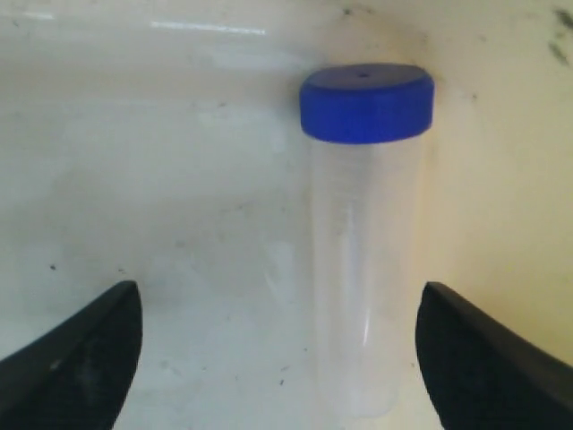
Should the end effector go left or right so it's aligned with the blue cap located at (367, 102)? right
